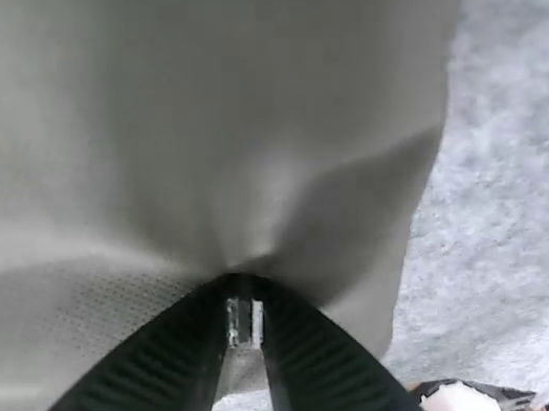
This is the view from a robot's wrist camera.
Pixel (462, 198) has a depth from the camera of 12.3 cm.
Compared with pixel (262, 18), pixel (39, 205) is farther from the lens by 2.2 cm.
As far as I can tell, the olive shirt at (200, 112) is 9.4 cm from the camera.
The depth of pixel (352, 160) is 10.8 cm.
